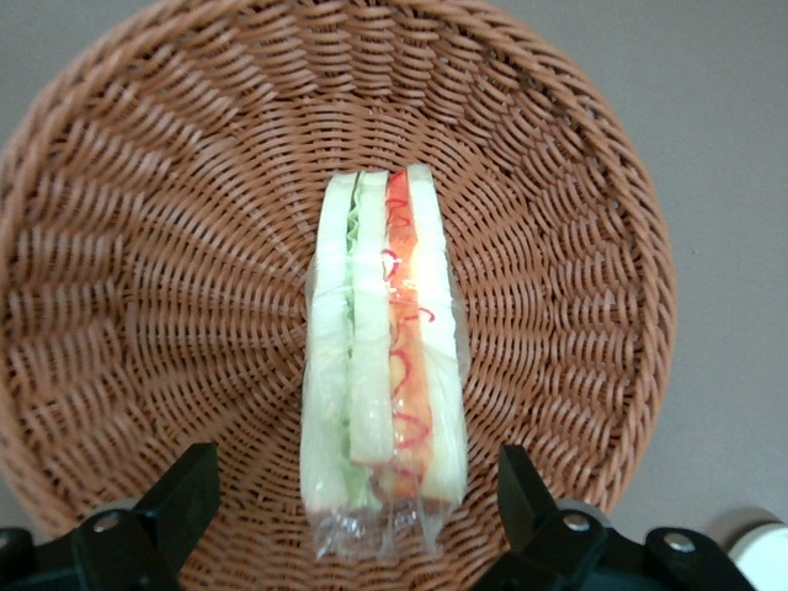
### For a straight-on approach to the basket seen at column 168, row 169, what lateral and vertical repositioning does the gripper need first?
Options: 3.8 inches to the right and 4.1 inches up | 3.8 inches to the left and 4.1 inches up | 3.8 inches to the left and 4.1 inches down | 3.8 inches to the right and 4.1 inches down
3.8 inches to the left and 4.1 inches up

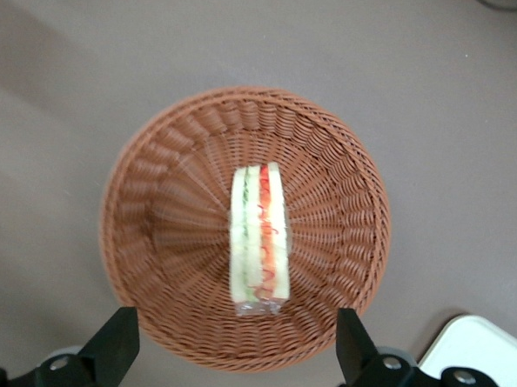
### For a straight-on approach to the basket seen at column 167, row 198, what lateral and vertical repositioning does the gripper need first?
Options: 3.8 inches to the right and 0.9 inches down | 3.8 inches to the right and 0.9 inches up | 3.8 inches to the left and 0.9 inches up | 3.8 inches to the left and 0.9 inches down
3.8 inches to the left and 0.9 inches up

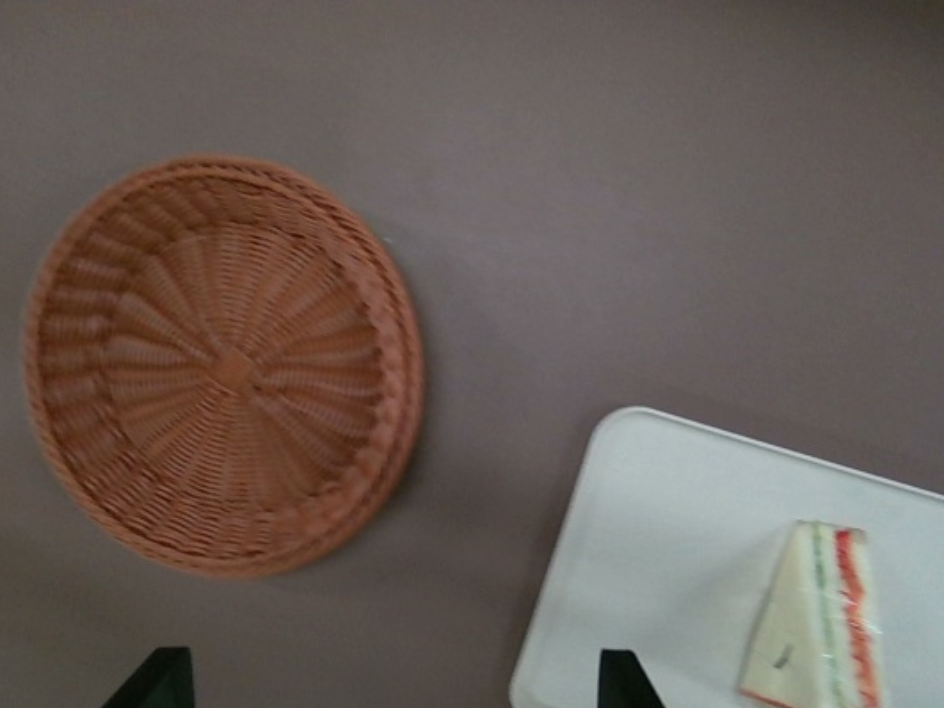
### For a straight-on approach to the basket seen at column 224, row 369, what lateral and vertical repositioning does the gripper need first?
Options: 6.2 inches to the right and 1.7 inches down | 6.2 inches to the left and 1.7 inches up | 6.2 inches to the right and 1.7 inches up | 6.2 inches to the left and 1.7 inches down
6.2 inches to the left and 1.7 inches up

